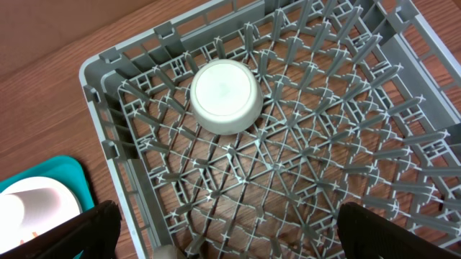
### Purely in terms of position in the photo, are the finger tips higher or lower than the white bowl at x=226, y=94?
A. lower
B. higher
A

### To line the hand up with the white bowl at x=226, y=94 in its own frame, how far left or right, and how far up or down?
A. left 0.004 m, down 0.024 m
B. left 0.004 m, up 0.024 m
A

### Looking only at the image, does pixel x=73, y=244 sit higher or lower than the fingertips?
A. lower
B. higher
A

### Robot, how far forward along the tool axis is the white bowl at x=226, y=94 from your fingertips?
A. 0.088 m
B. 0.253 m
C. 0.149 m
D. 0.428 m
B

